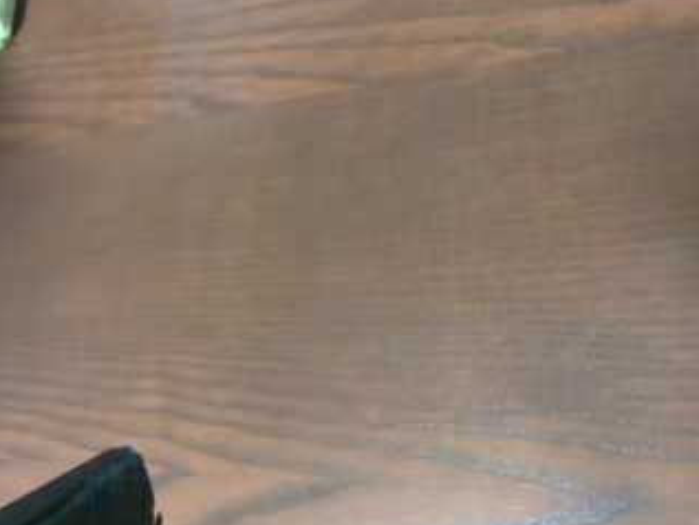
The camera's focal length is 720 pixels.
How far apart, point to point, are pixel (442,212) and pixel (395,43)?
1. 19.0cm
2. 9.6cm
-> 2
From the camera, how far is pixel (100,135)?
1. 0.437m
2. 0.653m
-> 1
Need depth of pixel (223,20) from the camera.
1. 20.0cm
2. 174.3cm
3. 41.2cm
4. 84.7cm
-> 3
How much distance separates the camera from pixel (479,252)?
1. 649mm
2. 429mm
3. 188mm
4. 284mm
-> 4
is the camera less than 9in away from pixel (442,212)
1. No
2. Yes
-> 1
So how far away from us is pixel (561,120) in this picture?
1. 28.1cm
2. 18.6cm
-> 1
